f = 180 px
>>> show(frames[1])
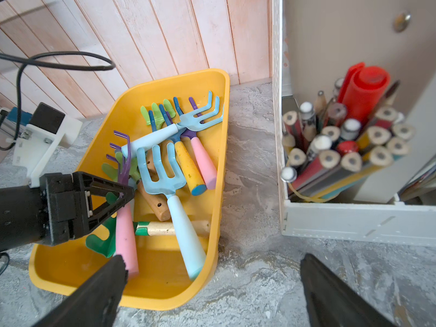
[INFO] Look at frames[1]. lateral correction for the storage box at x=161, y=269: Left 2.9 in.
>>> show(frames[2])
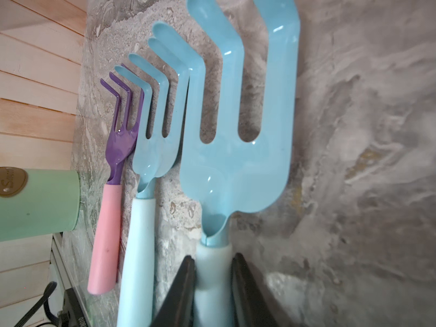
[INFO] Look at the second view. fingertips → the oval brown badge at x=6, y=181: 13.7 in.
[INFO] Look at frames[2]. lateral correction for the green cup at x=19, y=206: Left 11.2 in.
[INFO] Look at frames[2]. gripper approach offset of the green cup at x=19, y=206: 5.7 in.
